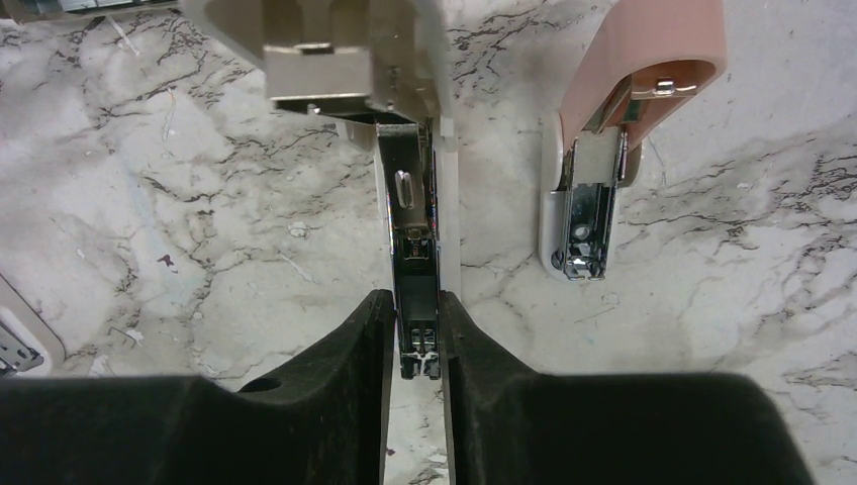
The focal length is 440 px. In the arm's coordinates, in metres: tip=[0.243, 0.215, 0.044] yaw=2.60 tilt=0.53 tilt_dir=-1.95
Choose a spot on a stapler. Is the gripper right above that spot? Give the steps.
Stapler: at (656, 55)
Spot straight below the gripper: (417, 294)
Offset right in the picture ≈ 0.051 m
Offset up in the picture ≈ 0.074 m
Picture right, in the arm's axes = (cos(yaw), sin(yaw)) = (cos(2.60), sin(2.60)) = (-0.857, 0.516)
Picture up, in the arm's axes = (-sin(yaw), cos(yaw)) = (-0.516, -0.857)
Move = offset right × picture right + offset up × picture up = 0.051 × (-0.857, 0.516) + 0.074 × (-0.516, -0.857) = (-0.082, -0.037) m
New position = tip + move = (0.243, 0.215) + (-0.082, -0.037) = (0.161, 0.178) m
Length of the move = √((-0.082)² + (-0.037)²) = 0.090 m
Lined up (within 0.02 m)? 0.090 ≥ 0.02, so no
